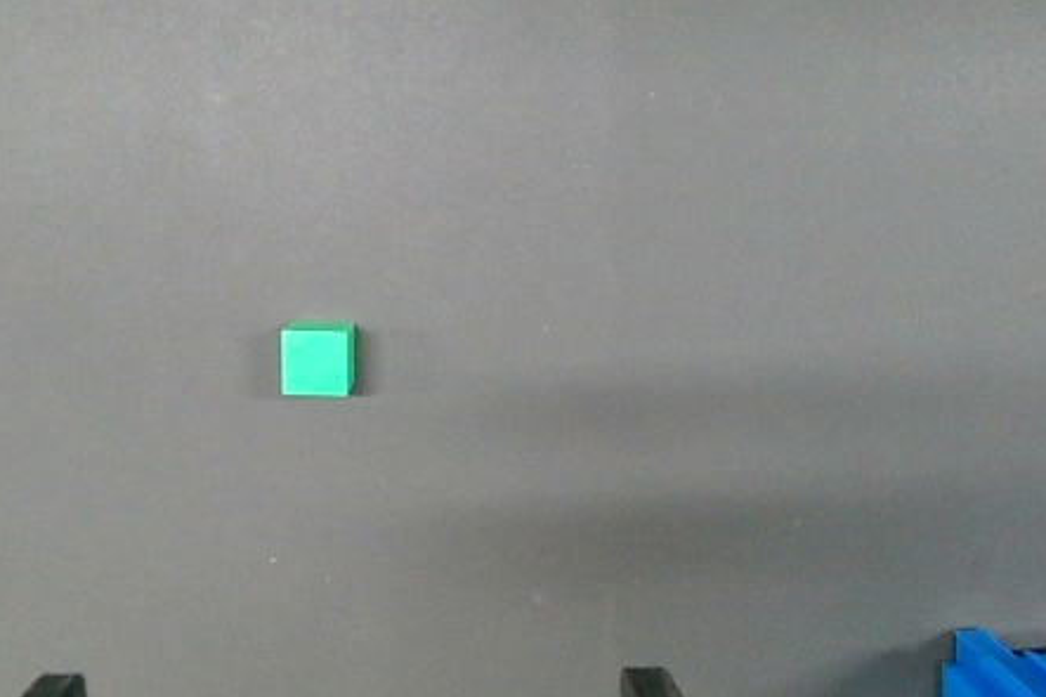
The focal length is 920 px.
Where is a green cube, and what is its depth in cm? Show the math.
Position in the image: (317, 346)
Endpoints: (318, 322), (318, 395)
Size in pixels = 395 - 322 = 73 px
Physical size ≈ 3.9 cm
Depth = focal length * physical size / size in pixels = 920 * 3.9 / 73 = 49.2 cm
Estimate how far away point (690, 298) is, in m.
0.504
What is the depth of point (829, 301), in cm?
50.2
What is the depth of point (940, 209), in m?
0.491
